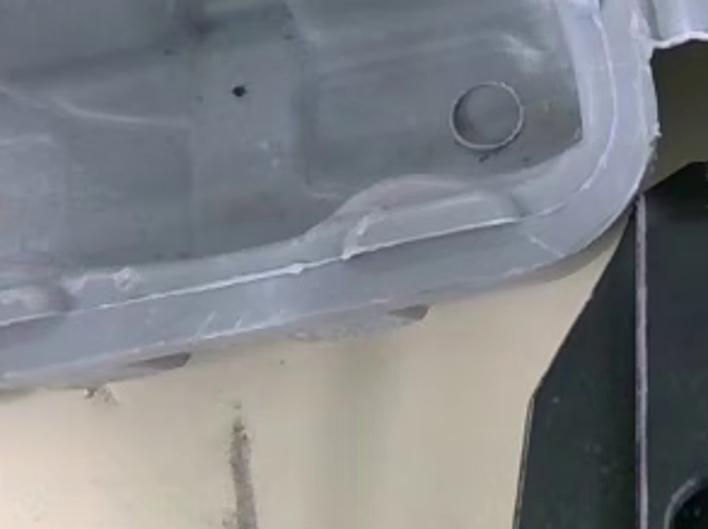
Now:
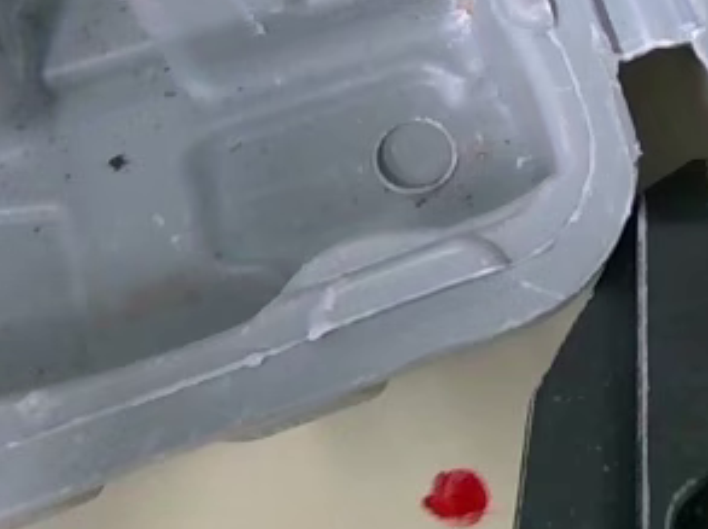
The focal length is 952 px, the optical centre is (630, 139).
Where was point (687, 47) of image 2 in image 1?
moved
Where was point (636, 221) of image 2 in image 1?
on the gripper
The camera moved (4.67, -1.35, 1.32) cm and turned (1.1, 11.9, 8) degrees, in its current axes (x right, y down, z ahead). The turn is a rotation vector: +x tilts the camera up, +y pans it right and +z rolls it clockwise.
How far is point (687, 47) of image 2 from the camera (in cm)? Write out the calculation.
Match in image 1: it moved, so can't triangulate
Estimated depth ≈ 8.8 cm
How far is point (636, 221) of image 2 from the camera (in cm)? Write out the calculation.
Match in image 1: it moves with the camera, so can't triangulate
Estimated depth ≈ 7.7 cm
